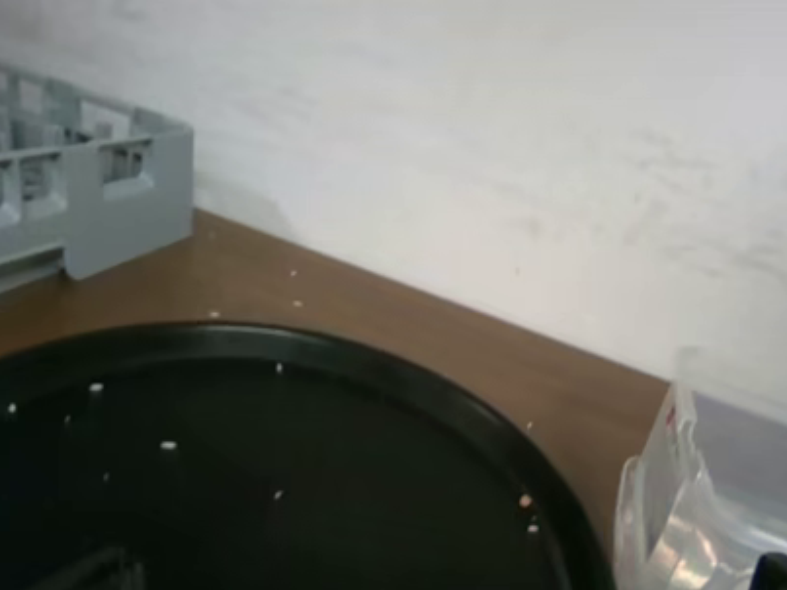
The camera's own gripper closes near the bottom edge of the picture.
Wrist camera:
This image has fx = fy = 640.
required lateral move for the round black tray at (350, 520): Left
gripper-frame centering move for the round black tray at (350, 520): Left 2.0 inches, then down 6.1 inches
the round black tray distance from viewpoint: 13.5 inches
